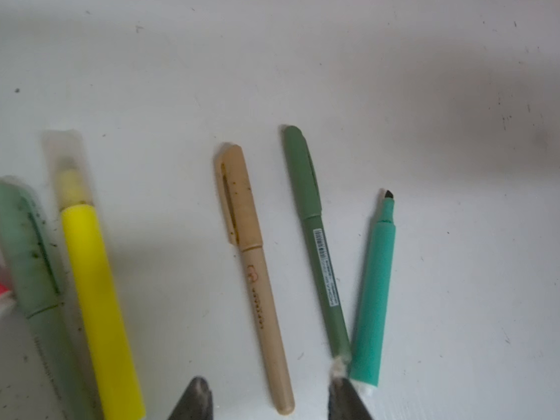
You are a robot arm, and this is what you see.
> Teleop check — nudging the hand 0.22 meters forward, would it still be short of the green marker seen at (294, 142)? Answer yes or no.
no
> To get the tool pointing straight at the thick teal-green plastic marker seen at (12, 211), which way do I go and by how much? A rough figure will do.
left: 0.12 meters; up: 0.02 meters
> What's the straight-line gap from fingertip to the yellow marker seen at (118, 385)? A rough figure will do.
0.08 meters
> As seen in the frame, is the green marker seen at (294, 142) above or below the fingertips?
above
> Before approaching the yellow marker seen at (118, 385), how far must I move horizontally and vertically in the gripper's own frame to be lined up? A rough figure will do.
left: 0.07 meters; down: 0.04 meters
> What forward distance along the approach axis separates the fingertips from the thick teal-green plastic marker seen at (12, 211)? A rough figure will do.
0.07 meters
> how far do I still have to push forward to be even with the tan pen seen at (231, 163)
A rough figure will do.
0.12 meters
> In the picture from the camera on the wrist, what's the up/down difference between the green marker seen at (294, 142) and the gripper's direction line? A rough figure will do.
up: 0.03 meters
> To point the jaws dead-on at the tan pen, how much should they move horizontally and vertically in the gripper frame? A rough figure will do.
left: 0.02 meters; up: 0.02 meters
